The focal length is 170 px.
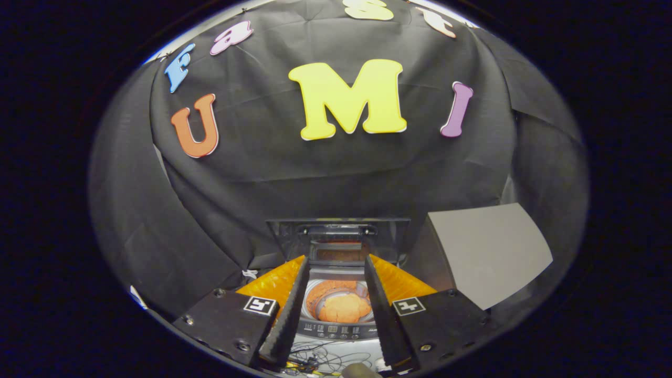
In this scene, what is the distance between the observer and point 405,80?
1.347ft

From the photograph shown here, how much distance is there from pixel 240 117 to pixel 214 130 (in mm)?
143

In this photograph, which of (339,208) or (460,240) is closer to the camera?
(460,240)

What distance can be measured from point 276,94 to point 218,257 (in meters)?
1.105

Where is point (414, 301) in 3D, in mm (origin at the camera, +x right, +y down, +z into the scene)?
(38, 66, 63)

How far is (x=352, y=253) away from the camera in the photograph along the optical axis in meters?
0.448

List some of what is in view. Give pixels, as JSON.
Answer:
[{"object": "grey box", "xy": [488, 252]}, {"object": "small top-loading washing machine", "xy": [336, 329]}]

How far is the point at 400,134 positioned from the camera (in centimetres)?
54.6

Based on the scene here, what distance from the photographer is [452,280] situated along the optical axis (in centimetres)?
21.2

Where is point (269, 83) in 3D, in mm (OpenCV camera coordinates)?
(-238, -410, 413)

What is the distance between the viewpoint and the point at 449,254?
0.845ft

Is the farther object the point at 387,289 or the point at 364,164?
the point at 364,164

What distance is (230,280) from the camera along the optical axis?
88.0 cm

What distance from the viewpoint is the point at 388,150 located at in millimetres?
586

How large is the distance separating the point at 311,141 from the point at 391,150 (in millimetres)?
290

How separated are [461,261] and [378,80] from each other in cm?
59.2

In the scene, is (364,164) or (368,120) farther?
(364,164)

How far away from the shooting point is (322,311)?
610 mm
